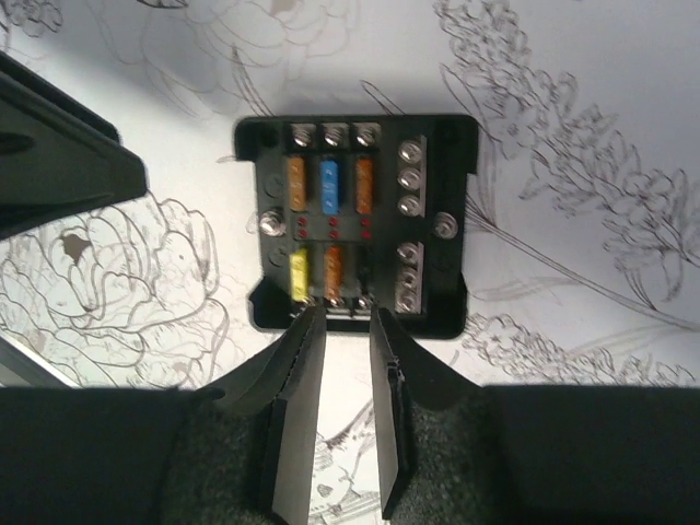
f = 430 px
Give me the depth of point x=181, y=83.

Point x=181, y=83 is at a depth of 185 mm.

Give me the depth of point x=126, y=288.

Point x=126, y=288 is at a depth of 218 mm.

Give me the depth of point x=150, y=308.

Point x=150, y=308 is at a depth of 220 mm.

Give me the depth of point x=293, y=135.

Point x=293, y=135 is at a depth of 162 mm.

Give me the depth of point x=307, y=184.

Point x=307, y=184 is at a depth of 165 mm.

